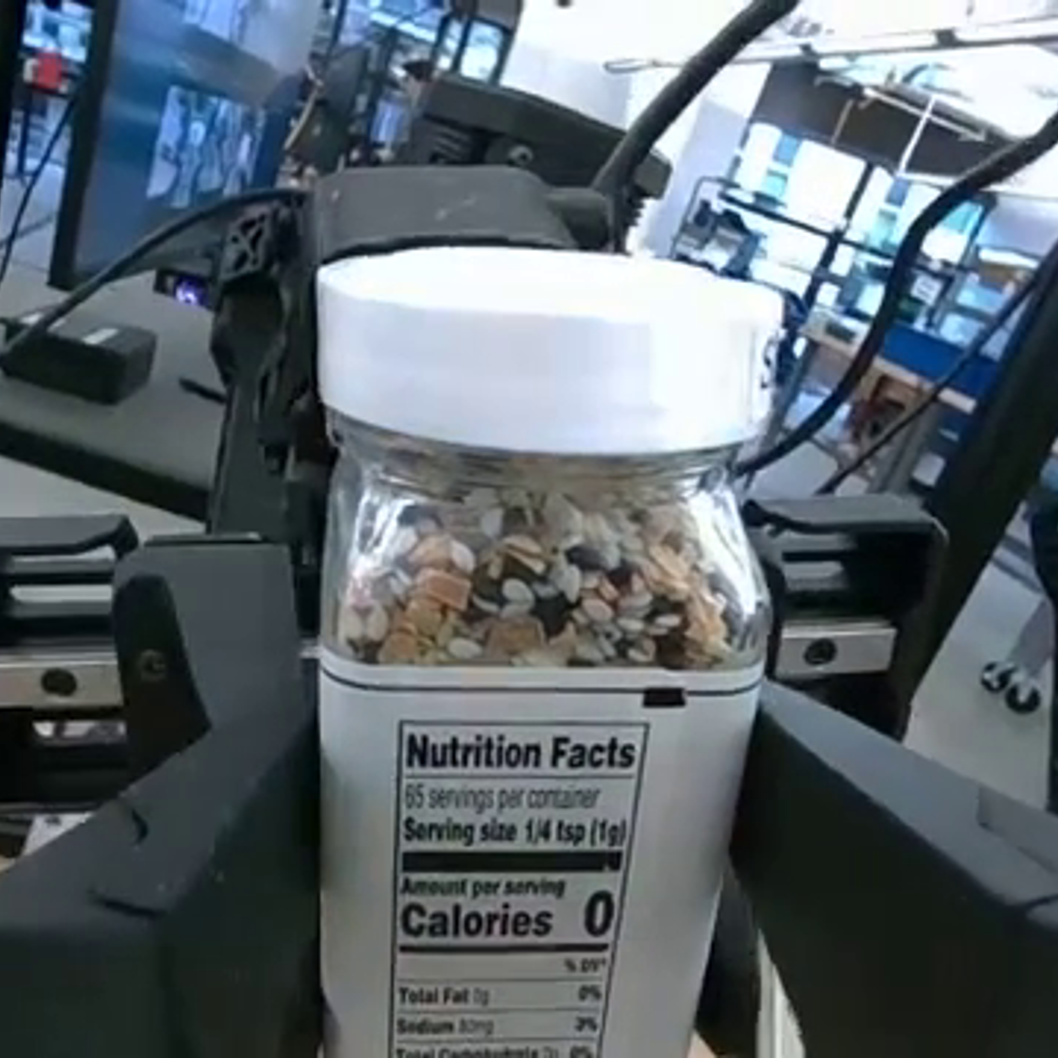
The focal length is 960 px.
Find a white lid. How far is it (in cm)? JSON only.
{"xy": [548, 318], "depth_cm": 7.4}
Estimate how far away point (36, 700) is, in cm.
17.1
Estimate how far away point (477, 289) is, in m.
0.08
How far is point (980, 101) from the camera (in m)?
4.37
